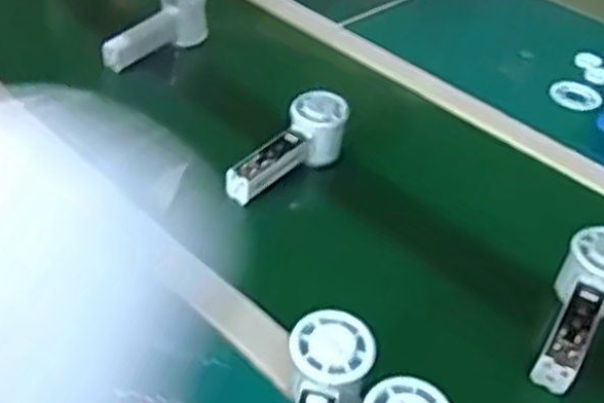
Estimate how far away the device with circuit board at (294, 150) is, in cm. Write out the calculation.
Edge pixels: (344, 98), (242, 207)
Physical span ≈ 15.2 cm
Apparent span = sqrt((344 - 242)^2 + (207 - 98)^2) = 149 px
Focal length ≈ 750 px
Depth = focal length * physical span / apparent span = 750 * 15.2 / 149 = 76.5 cm
